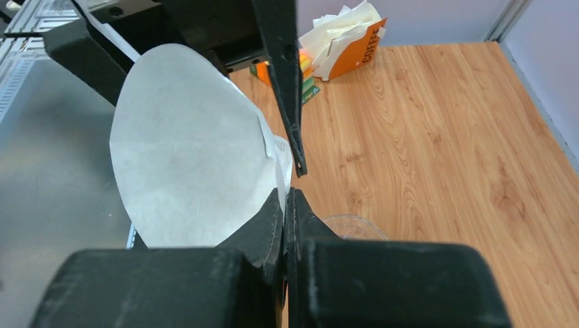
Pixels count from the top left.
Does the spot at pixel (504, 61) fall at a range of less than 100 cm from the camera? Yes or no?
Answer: yes
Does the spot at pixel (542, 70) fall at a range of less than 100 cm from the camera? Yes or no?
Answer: yes
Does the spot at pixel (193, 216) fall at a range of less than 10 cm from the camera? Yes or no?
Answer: no
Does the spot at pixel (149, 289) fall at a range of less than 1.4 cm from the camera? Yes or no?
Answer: no
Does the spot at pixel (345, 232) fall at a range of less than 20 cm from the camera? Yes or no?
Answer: no
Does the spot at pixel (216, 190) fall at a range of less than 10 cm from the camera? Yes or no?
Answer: no
